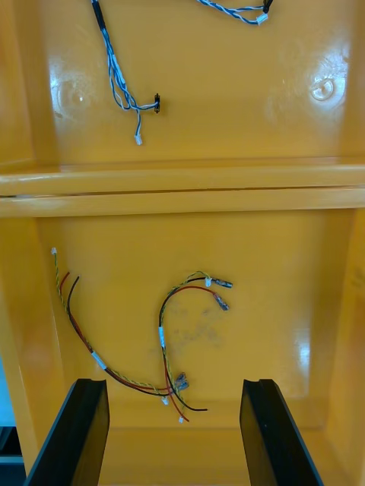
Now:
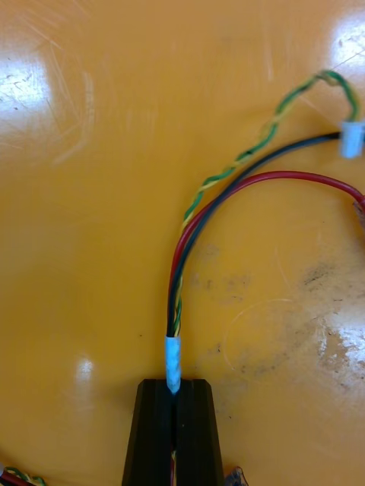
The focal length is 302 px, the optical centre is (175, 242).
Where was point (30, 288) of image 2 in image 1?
[125, 311]
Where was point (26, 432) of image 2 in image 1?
[117, 356]
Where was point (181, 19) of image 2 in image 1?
[169, 252]
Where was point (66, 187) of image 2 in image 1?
[138, 286]
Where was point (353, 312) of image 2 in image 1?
[217, 322]
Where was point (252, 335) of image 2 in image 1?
[188, 327]
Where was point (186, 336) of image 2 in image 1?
[169, 327]
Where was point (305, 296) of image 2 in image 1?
[202, 317]
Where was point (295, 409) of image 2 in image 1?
[202, 352]
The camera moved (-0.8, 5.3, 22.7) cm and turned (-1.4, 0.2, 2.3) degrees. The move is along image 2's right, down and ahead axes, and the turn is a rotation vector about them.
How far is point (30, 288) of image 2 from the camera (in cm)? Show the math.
Same point in image 1: (125, 311)
Lens distortion: small
Corrected for the turn = (125, 311) rotated by (1.4, -0.2, -2.3) degrees = (127, 305)
Shift in x = 127 - 30 = 97 px
Pixels from centre = 127 - 175 = -48 px
Depth = (focal length · move right - pixels from centre · move ahead) / shift = (302 · (-0.8) - (-48) · 22.7) / 97 = (-241.6 - (-1089.6)) / 97 = 848 / 97 = 8.7 cm
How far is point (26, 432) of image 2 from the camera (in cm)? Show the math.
Same point in image 1: (117, 356)
Lens distortion: small
Corrected for the turn = (117, 356) rotated by (1.4, -0.2, -2.3) degrees = (121, 350)
Shift in x = 121 - 26 = 95 px
Pixels from centre = 121 - 175 = -54 px
Depth = (focal length · move right - pixels from centre · move ahead) / shift = (302 · (-0.8) - (-54) · 22.7) / 95 = (-241.6 - (-1225.8)) / 95 = 984.2 / 95 = 10.4 cm
